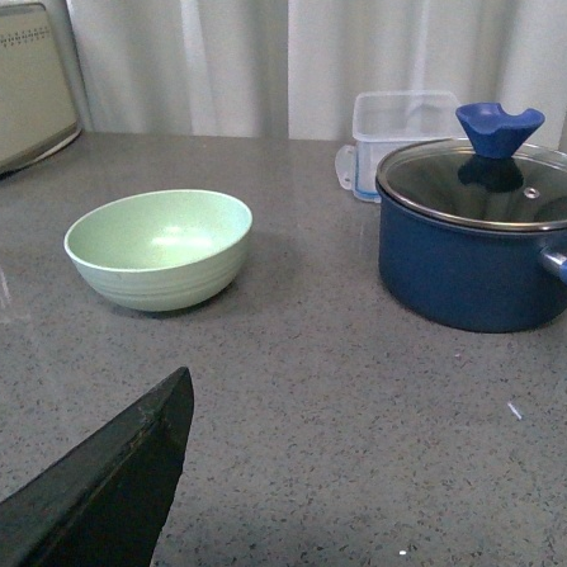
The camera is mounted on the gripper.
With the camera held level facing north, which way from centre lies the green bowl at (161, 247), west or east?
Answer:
west
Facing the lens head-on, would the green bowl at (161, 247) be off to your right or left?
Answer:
right
